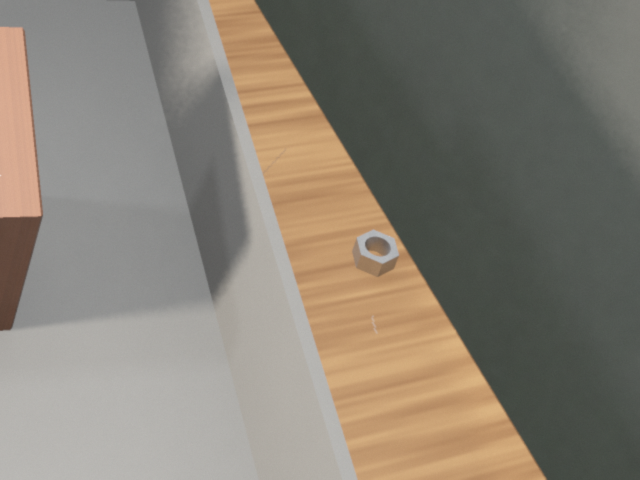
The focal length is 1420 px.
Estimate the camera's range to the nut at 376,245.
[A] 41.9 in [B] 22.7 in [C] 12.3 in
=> B
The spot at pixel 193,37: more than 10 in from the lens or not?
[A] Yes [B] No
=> A
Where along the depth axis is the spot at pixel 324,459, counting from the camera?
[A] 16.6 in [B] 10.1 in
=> A
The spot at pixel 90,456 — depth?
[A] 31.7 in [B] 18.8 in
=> B
